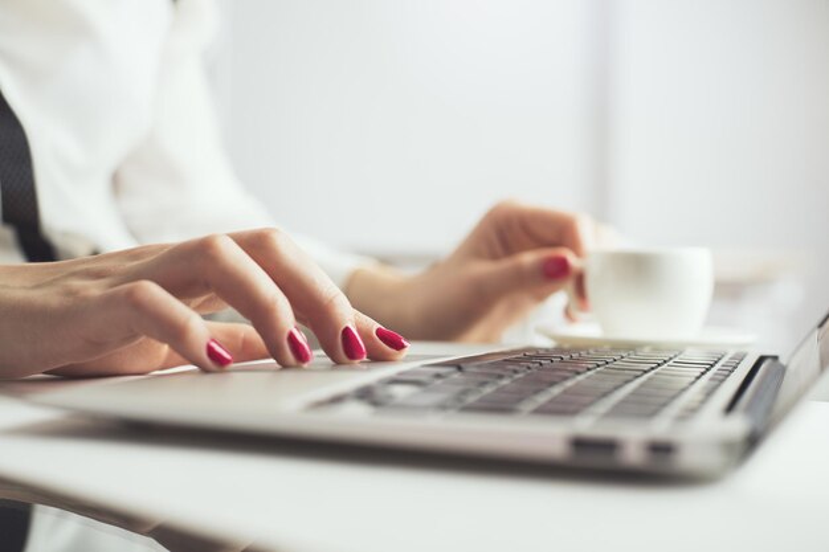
Please identify which of the white saucer and the laptop keyboard is nearest the camera. Answer in a sentence. Answer: That's the laptop keyboard.
What distance is the white coffee cup from the camera at? Tell me briefly. Answer: Depth: 33.9 inches.
Along whichever side is longest, how long is the white saucer? Answer in a sentence. Answer: It's about 5.6 inches long.
